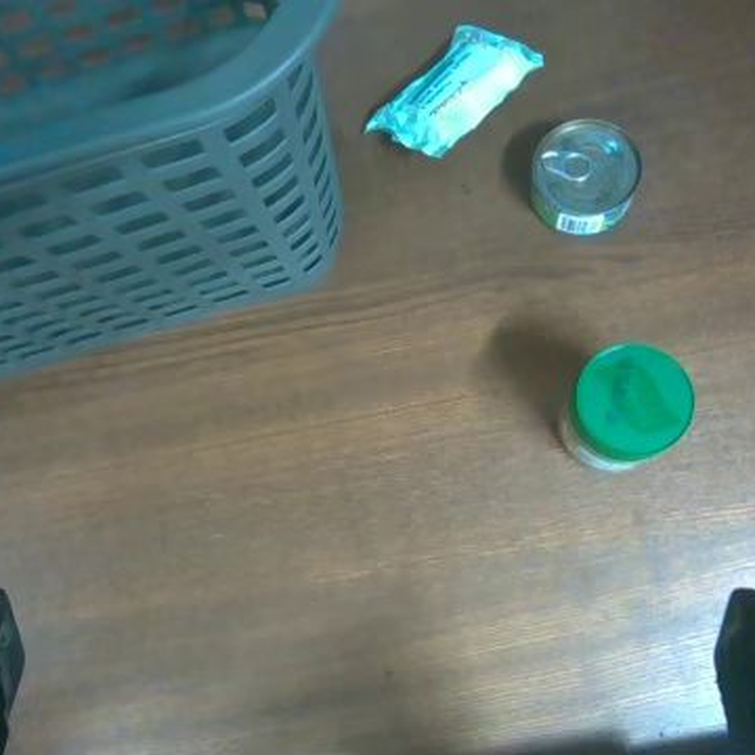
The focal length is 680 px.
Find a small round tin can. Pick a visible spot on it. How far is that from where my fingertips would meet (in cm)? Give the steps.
Where the fingertips would meet: at (369, 625), depth: about 9.5 cm
Small round tin can: at (584, 164), depth: about 47.9 cm
Forward = object depth - fingertip depth = 47.9 - 9.5 = 38.4 cm
Right of the fingertips: about 15.0 cm
Down from the fingertips: about -18.4 cm
Total distance = sqrt(forward^2 + right^2 + down^2) = sqrt(38.4^2 + 15.0^2 + (-18.4)^2) = 45.1 cm
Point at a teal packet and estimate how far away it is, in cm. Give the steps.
Pixel: (449, 97)
Edge pixels: (405, 145), (508, 37)
Apparent span = sqrt((508 - 405)^2 + (145 - 37)^2) = 149 px
Physical span: about 11.5 cm
Distance = focal length * physical span / apparent span = 680 * 11.5 / 149 = 52.5 cm
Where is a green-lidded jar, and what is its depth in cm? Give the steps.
Pixel: (626, 418)
Edge pixels: (586, 369), (666, 449)
Apparent span = sqrt((666 - 586)^2 + (449 - 369)^2) = 113 px
Physical span: about 6.2 cm
Distance = focal length * physical span / apparent span = 680 * 6.2 / 113 = 37.3 cm
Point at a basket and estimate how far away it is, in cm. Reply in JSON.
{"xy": [22, 179], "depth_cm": 24.7}
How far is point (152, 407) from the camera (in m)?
0.514
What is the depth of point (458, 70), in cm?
51.0
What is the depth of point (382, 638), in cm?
45.3
